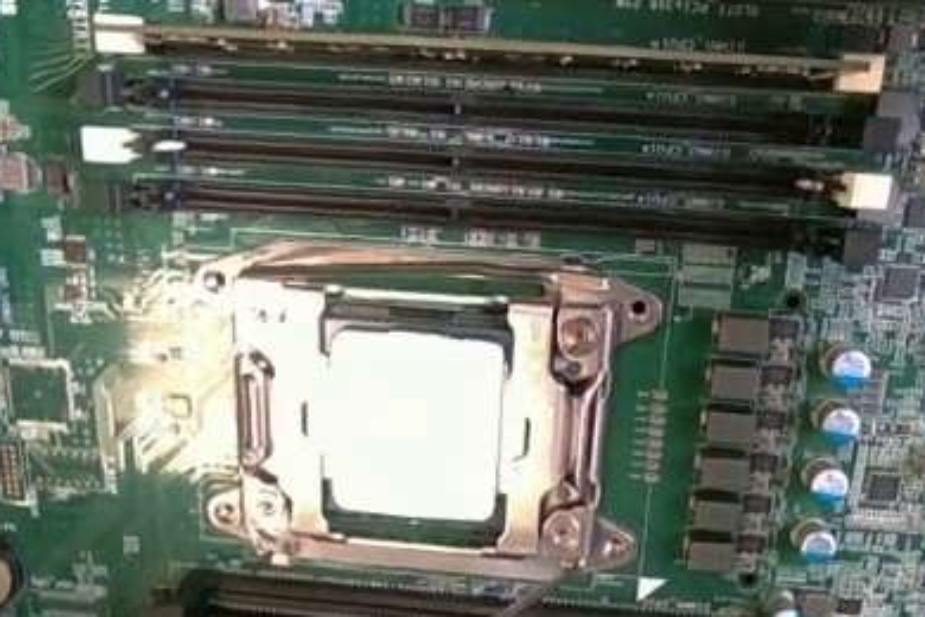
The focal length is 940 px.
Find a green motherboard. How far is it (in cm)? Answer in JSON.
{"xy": [3, 437], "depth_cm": 22.9}
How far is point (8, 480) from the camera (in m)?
0.233
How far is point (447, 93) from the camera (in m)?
0.190
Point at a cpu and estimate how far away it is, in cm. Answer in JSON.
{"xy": [418, 425], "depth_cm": 21.0}
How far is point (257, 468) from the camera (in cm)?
21.9
